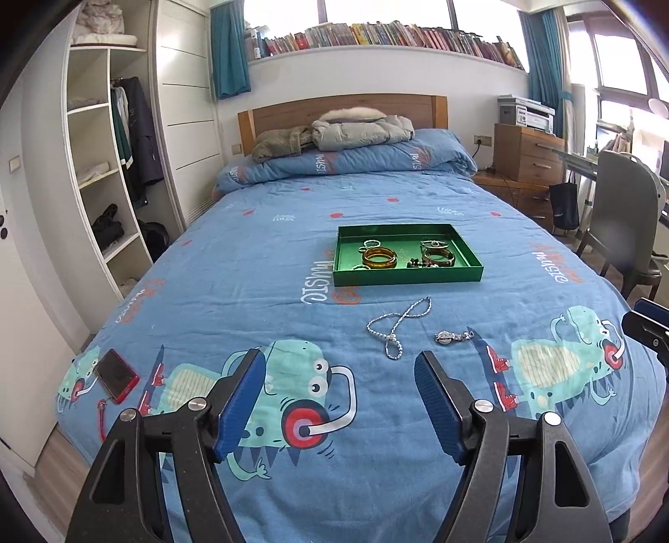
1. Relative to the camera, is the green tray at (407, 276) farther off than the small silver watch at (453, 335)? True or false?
true
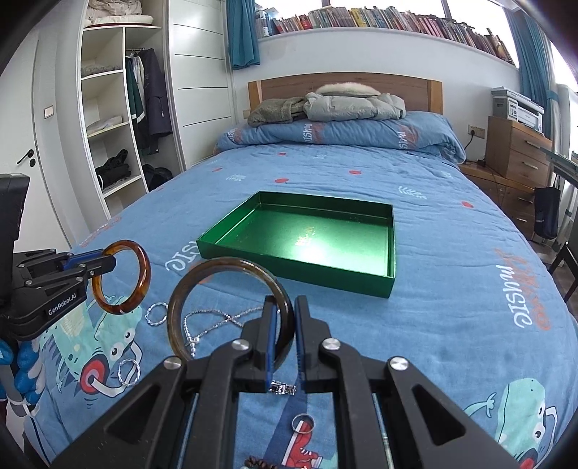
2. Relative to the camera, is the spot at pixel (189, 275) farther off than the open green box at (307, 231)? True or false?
false
